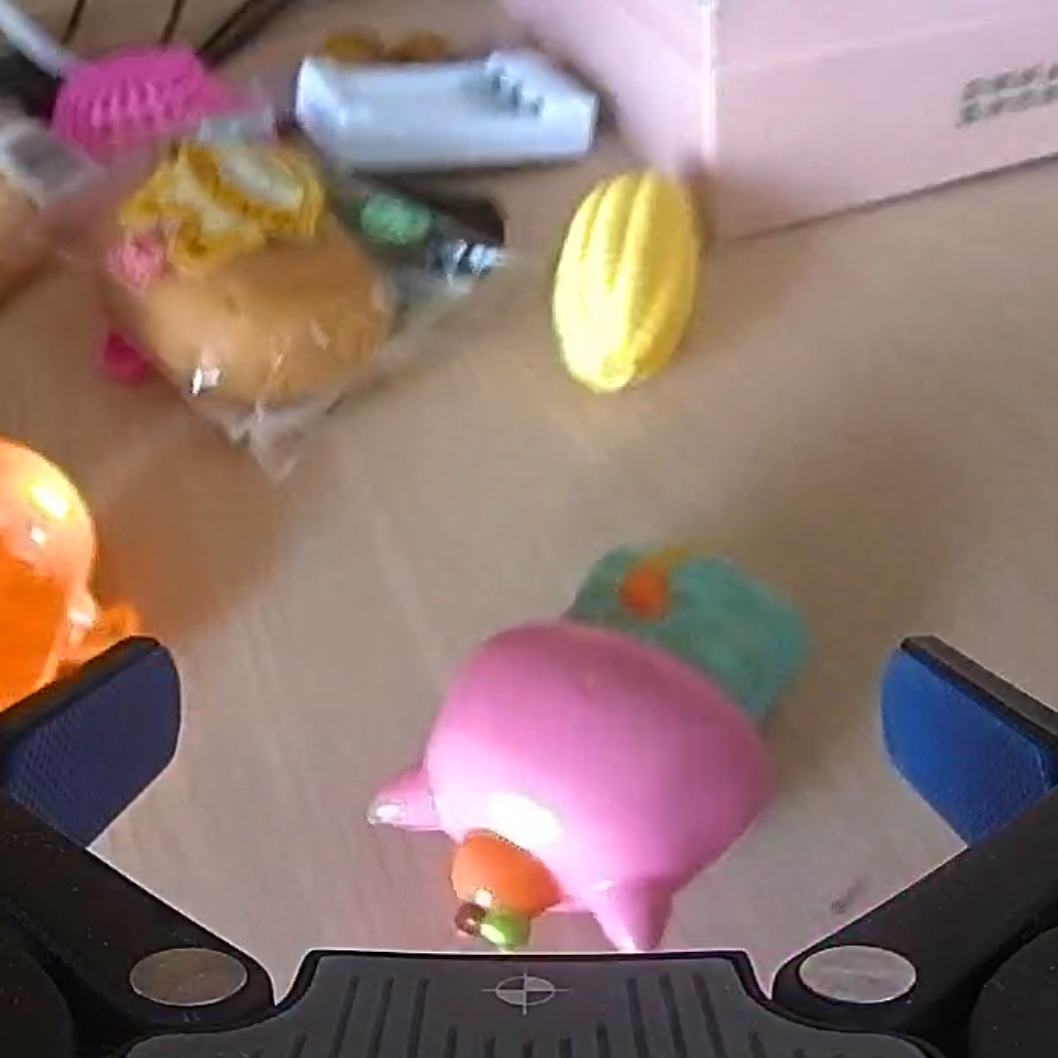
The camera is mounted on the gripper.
[request] If the yellow corn toy at [624, 280] were moved to the other side of the white charger at [443, 108], which way would it travel in the picture, right or left?
[reply] Left
[request] Is pulling the white charger at [443, 108] to the left in the photo a way to move it away from the yellow corn toy at [624, 280]?
[reply] Yes
[request] If this photo were flipped upside down, would the white charger at [443, 108] appear below the yellow corn toy at [624, 280]?
[reply] Yes
[request] If the gripper ignored the item closer to the image's bottom edge, which of the white charger at [443, 108] or the yellow corn toy at [624, 280] would it pick?
[reply] The white charger
